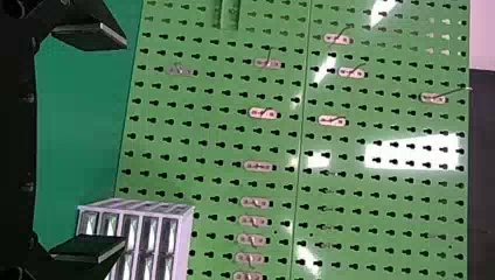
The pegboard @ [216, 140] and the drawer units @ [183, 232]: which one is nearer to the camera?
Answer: The drawer units.
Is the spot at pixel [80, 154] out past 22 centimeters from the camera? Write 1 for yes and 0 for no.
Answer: 1
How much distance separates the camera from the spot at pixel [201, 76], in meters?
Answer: 0.724 meters.
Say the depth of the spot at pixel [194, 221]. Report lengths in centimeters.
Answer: 68.6 centimeters.
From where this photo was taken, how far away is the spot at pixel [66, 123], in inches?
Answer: 18.7 inches.
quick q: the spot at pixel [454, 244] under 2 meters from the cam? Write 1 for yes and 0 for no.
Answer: 1
